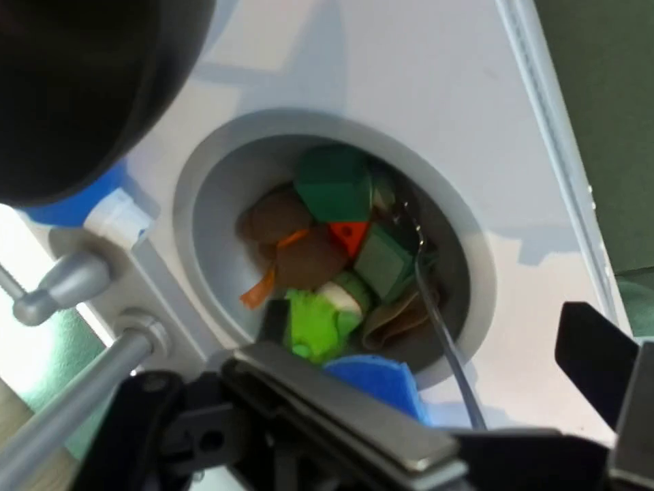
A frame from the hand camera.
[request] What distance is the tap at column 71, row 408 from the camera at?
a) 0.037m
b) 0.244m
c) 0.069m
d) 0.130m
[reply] b)
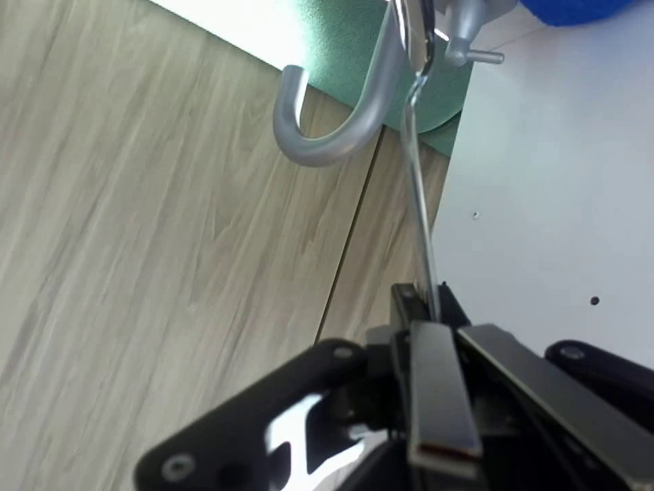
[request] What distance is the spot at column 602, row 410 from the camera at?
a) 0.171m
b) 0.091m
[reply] b)
